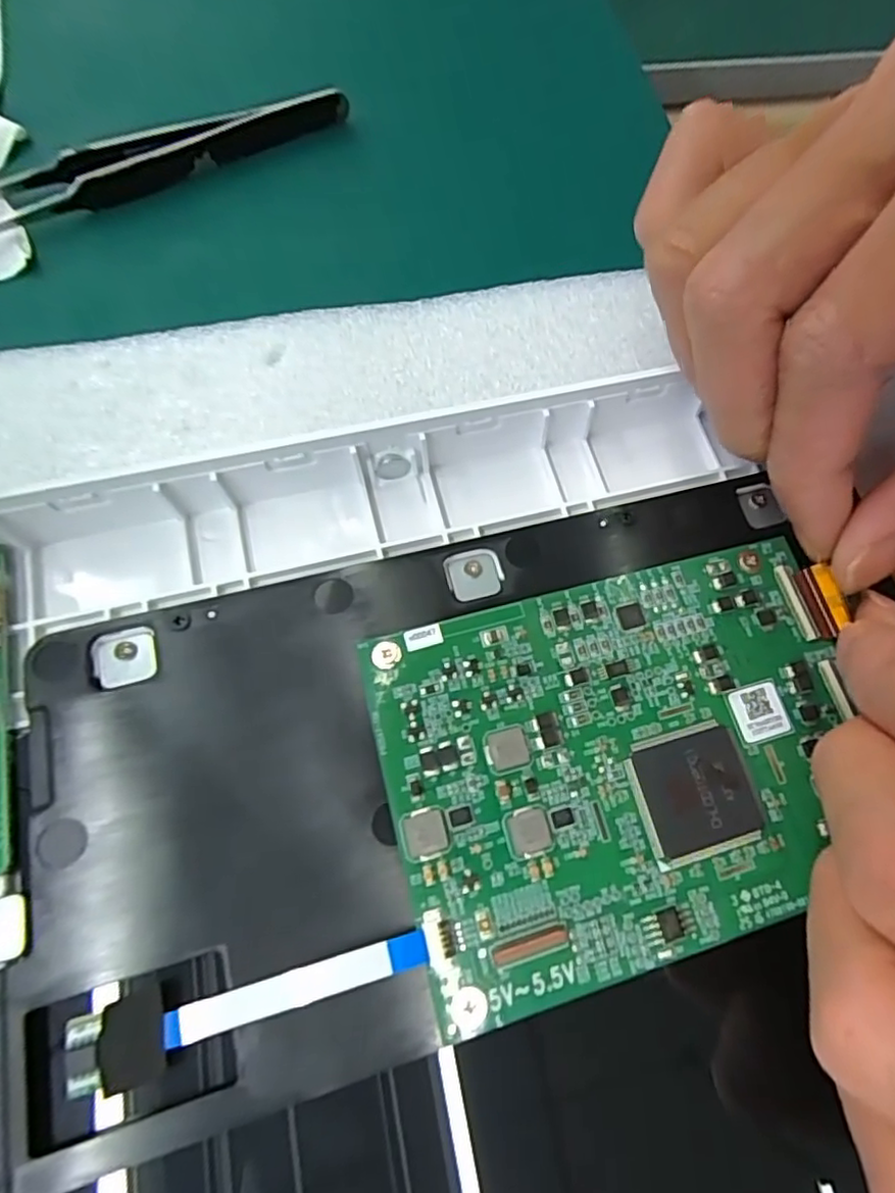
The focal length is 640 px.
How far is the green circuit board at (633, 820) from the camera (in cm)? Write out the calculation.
Edges: (391, 820), (849, 704)
True span ~ 8.9 cm
Span in the image = sqrt((849 - 391)**2 + (820 - 704)**2) = 472 px
Distance = focal length * true span / span in the image = 640 * 8.9 / 472 = 12.1 cm
